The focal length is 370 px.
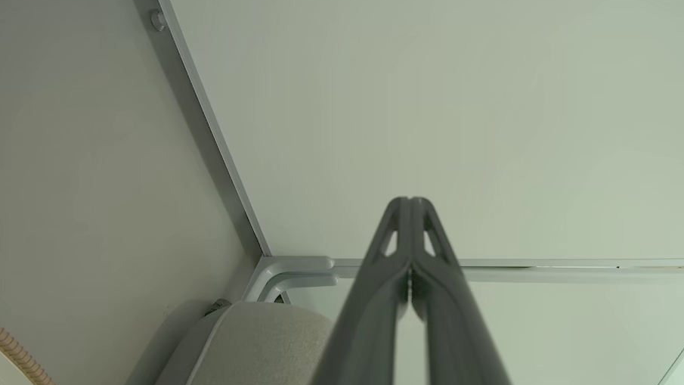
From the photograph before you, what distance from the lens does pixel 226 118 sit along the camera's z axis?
774 millimetres

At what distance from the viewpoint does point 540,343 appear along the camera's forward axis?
89.9cm

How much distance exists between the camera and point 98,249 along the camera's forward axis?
61.2 cm

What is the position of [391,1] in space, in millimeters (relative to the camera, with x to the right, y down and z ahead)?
(81, -309, 601)

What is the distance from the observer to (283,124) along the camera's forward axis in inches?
29.74

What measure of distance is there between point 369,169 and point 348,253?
0.240 meters

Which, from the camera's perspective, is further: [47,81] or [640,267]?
[640,267]

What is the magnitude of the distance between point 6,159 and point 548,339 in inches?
44.44

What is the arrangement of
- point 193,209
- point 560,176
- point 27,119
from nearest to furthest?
point 27,119, point 560,176, point 193,209

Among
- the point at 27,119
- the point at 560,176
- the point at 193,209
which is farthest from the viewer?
the point at 193,209

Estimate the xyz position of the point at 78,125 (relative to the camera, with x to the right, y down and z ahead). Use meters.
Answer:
(-0.389, -0.098, 0.601)

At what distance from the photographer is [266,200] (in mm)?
863

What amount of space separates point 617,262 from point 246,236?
0.918m

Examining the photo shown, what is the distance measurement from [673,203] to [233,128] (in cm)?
90.6

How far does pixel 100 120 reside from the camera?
63.6 centimetres

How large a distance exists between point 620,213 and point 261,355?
2.555 ft

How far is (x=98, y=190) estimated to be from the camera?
623mm

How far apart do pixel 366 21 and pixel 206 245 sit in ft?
1.900

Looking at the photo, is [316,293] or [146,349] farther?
[316,293]

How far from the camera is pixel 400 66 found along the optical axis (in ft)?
2.130

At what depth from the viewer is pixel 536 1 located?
542 mm

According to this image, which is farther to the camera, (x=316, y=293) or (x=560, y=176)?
(x=316, y=293)

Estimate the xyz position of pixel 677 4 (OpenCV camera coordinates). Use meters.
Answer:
(0.508, -0.292, 0.485)
